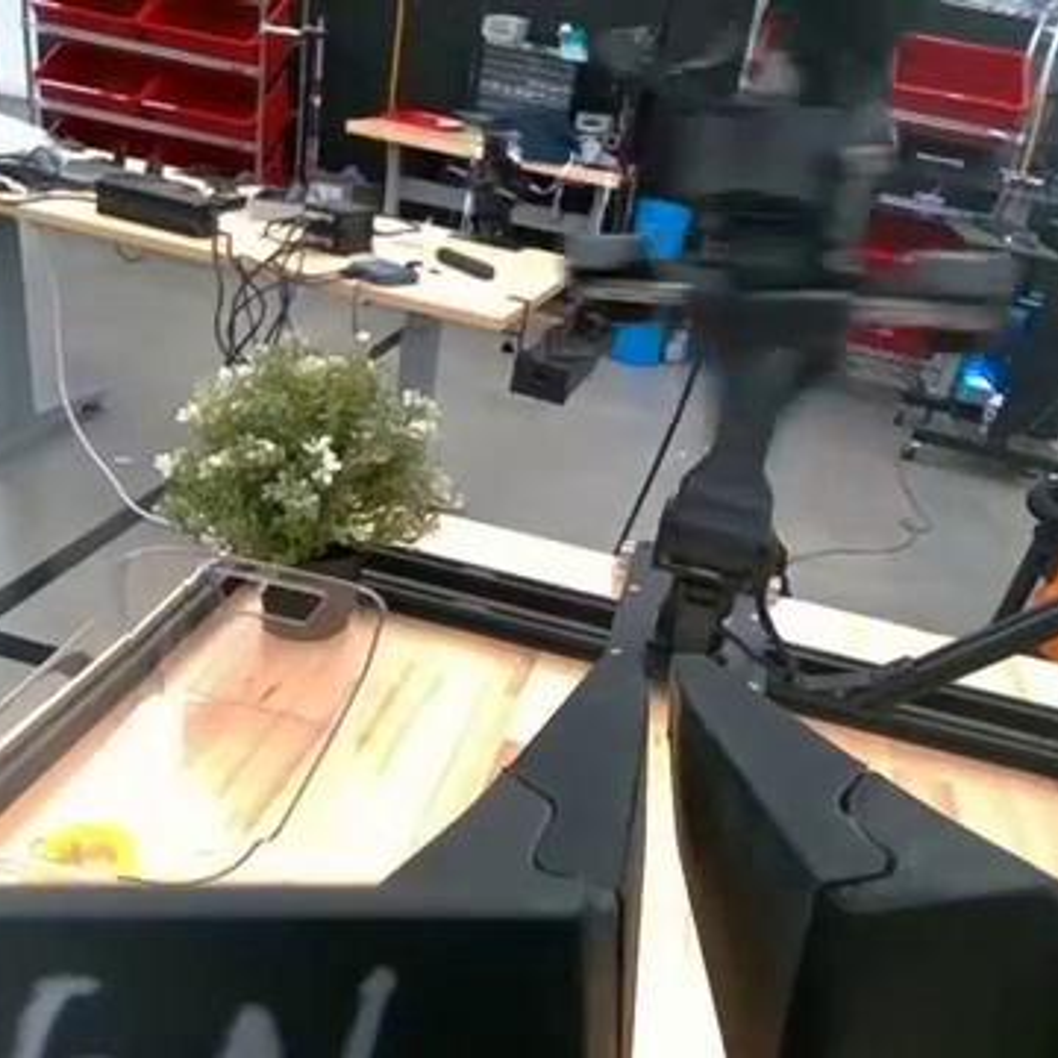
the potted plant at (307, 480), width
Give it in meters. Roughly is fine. 0.18
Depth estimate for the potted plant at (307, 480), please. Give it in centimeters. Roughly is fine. 62
